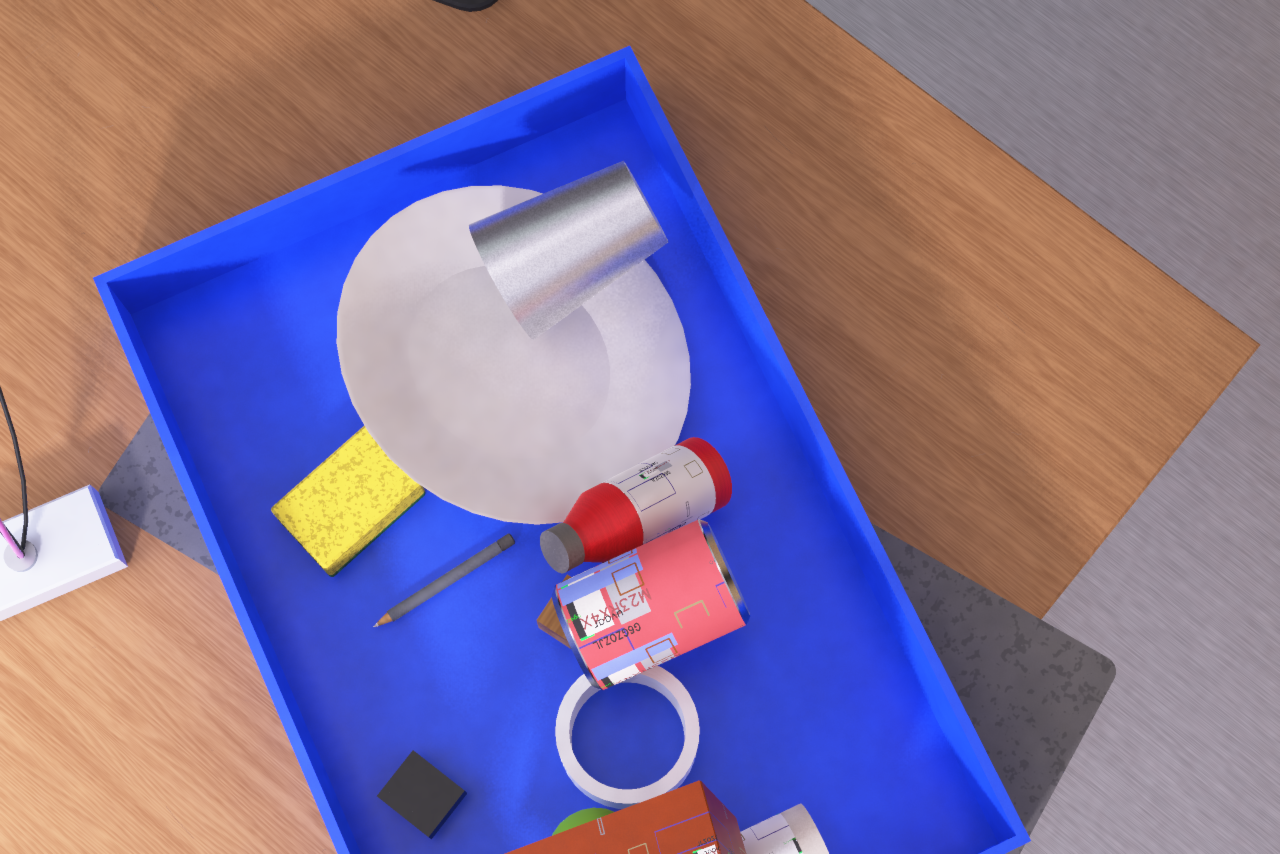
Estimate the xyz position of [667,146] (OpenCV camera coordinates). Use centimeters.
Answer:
(1.9, -19.3, 149.4)

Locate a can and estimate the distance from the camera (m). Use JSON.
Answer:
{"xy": [649, 605], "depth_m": 1.354}

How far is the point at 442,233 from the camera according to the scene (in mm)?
1498

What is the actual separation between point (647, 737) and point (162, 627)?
339 mm

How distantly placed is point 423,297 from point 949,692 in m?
0.443

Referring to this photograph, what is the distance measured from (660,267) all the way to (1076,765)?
856 millimetres

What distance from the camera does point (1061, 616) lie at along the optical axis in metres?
2.177

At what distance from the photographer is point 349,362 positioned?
4.686 feet

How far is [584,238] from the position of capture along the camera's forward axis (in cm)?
142.6

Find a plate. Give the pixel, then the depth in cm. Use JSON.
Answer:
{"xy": [497, 382], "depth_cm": 148.0}

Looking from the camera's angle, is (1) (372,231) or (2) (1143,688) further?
(2) (1143,688)

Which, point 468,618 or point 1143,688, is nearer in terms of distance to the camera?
point 468,618

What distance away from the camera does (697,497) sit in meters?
1.430

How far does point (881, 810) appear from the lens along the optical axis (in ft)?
4.739

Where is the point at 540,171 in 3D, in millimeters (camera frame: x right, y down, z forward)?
(-72, -184, 1558)

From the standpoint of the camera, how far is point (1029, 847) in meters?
2.120

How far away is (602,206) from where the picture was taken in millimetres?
1427

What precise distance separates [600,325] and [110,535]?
36.6 cm

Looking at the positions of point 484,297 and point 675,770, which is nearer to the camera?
point 675,770
